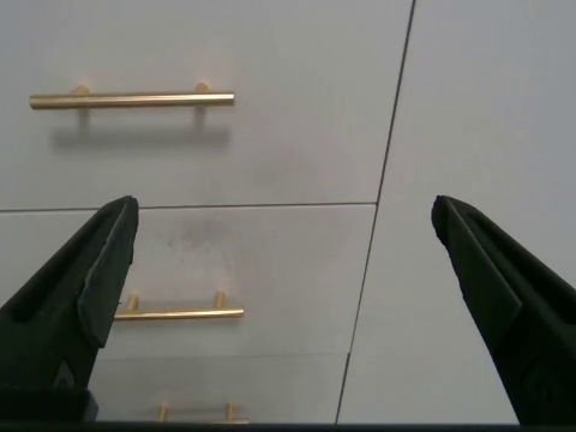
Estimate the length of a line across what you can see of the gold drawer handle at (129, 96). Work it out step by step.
Actual size ≈ 14.7 cm
Endpoints: (30, 98), (234, 94)
Size in the image = √((234 - 30)² + (98 - 94)²) = 204 px
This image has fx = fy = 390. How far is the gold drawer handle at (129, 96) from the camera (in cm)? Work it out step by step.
Depth = focal length · actual size / size in the image = 390 · 14.7 / 204 = 28.1 cm
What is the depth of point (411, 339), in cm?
50.8
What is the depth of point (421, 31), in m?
0.287
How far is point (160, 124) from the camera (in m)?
0.317
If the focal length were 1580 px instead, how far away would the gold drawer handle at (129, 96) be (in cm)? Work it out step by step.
Depth = focal length · actual size / size in the image = 1580 · 14.7 / 204 = 113.9 cm
